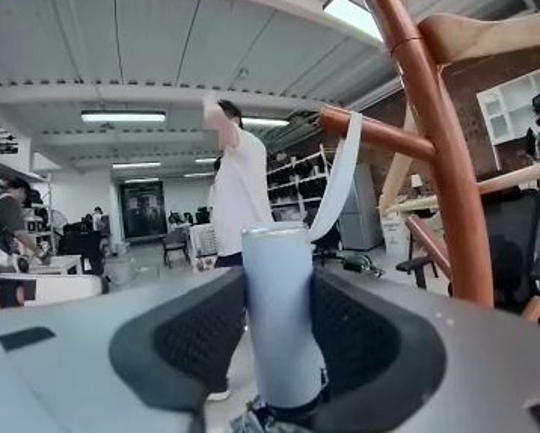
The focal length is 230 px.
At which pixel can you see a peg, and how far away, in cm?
(373, 135), 14.4 cm

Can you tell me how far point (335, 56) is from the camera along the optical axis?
2.50m

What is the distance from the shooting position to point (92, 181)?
16.683 feet

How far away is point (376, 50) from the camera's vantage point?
7.812 ft

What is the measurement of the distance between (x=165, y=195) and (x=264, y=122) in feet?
12.66

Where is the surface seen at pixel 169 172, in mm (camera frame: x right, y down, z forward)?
(-2726, -1087, 5840)

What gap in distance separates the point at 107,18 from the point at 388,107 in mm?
4083

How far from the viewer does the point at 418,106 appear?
140 millimetres

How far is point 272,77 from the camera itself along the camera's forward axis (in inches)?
115.51

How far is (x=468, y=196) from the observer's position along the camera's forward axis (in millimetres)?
129

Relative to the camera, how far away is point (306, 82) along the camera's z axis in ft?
10.48

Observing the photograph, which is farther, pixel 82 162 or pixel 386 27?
pixel 82 162

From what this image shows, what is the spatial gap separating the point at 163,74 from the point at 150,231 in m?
4.64

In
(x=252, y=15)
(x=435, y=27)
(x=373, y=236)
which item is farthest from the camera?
(x=373, y=236)

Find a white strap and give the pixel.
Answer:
(341, 162)

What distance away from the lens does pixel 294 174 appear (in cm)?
505.8

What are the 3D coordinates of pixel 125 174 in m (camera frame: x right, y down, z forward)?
(-3.845, -0.950, 5.478)

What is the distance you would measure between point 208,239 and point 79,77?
2656 mm

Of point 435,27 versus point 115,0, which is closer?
point 435,27
